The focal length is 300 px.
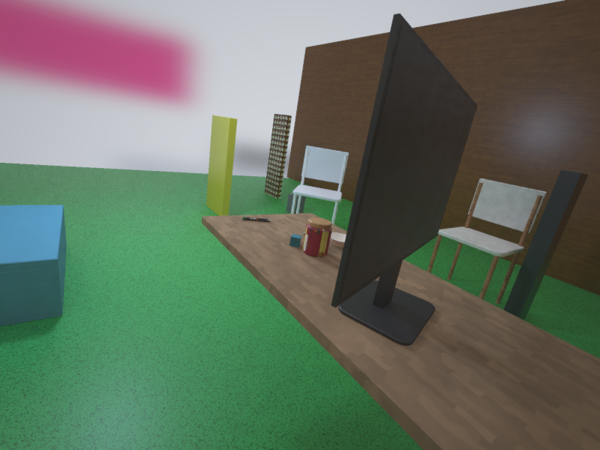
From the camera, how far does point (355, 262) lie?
0.445 metres

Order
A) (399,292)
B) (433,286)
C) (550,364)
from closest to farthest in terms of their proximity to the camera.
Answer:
(550,364), (399,292), (433,286)

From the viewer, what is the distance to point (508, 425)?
0.450 m

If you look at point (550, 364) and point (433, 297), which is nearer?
point (550, 364)

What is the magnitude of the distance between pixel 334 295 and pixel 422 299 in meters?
0.432

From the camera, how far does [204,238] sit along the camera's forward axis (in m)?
2.540

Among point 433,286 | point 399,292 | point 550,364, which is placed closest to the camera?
point 550,364

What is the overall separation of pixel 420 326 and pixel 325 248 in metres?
0.374

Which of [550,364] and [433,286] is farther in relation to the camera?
[433,286]

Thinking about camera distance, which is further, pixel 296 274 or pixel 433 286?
pixel 433 286

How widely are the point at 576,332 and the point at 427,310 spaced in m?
2.062

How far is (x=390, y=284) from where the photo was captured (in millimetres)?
682

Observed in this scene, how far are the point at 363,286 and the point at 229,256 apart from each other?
1878 mm

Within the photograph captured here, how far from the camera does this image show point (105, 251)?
80.37 inches

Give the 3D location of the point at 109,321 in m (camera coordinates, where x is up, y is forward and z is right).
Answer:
(-0.448, 1.406, -0.884)

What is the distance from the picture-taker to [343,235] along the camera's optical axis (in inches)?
44.08

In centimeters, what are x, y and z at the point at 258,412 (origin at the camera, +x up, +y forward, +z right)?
(-67.1, 108.0, -14.9)

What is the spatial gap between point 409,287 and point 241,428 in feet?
2.409

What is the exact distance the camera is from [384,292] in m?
0.684

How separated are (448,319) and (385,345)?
22.7 cm

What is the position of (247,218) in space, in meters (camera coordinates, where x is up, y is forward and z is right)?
(0.025, 1.184, -0.207)

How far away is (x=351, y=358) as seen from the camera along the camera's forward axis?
533mm

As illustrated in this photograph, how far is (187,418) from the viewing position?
1.020 m
